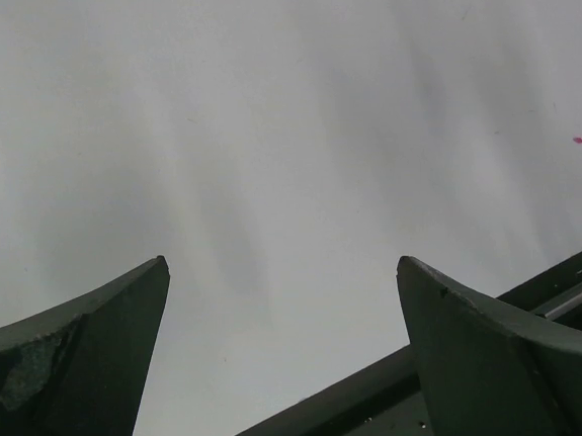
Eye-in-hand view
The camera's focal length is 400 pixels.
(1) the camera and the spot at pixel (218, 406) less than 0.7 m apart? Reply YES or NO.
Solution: YES
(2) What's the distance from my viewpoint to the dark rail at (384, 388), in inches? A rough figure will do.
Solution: 14 in
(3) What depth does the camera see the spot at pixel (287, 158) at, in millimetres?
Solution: 356 mm
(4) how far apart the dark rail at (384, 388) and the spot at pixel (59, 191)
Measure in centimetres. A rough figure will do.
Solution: 32 cm
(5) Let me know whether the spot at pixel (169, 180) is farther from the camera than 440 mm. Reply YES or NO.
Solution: NO
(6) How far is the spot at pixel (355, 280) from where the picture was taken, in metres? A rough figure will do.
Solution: 0.36 m
